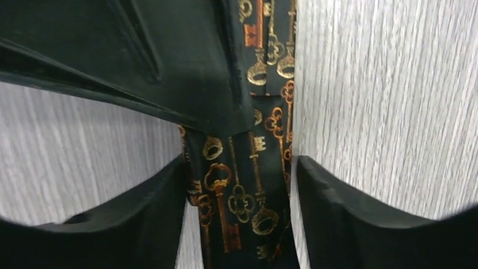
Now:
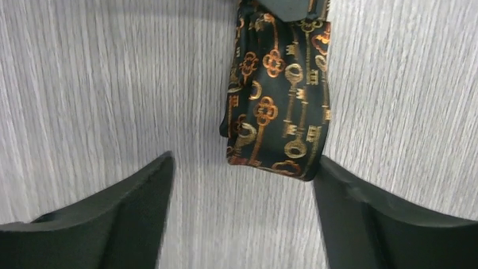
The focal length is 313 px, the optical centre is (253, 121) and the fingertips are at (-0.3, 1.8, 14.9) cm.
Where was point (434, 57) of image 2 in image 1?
[424, 74]
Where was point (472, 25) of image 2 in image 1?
[466, 35]
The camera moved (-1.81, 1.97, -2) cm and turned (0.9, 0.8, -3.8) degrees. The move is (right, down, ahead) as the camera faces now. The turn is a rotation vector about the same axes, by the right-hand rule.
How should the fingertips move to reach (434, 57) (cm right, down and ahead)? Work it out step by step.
Same point in image 1: (424, 74)
Lens distortion: small
With the camera's turn undone = (424, 74) rotated by (-0.9, -0.8, 3.8) degrees = (421, 91)
Shift in y = 91 − 57 = 34 px
Pixels from centre = 91 − 121 = -30 px
Depth = (focal length × move down − pixels from centre × move ahead) / shift = (313 × 1.97 − (-30) × (-2)) / 34 = (616.61 − 60) / 34 = 556.61 / 34 = 16.4 cm
Right of the camera = (x − centre x) × depth / focal length = (434 − 253) × 16.4 / 313 = 9.5 cm
Down from the camera = (y − centre y) × depth / focal length = (57 − 121) × 16.4 / 313 = -3.4 cm
Offset = (right, down, depth) − fingertips = (9.5, -3.4, 16.4) − (-0.3, 1.8, 14.9) = (9.8, -5.2, 1.5) cm
Between the fingers? no
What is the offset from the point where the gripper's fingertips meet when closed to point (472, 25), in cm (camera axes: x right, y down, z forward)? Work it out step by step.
Same point in image 1: (466, 35)
Lens distortion: small
With the camera's turn undone = (466, 35) rotated by (-0.9, -0.8, 3.8) degrees = (464, 55)
Shift in y = 55 − 25 = 30 px
Pixels from centre = 55 − 121 = -66 px
Depth = (focal length × move down − pixels from centre × move ahead) / shift = (313 × 1.97 − (-66) × (-2)) / 30 = (616.61 − 132) / 30 = 484.61 / 30 = 16.2 cm
Right of the camera ≈ 11.5 cm
Down from the camera ≈ -5.0 cm
Offset = (right, down, depth) − fingertips = (11.5, -5.0, 16.2) − (-0.3, 1.8, 14.9) = (11.8, -6.8, 1.3) cm
Between the fingers? no
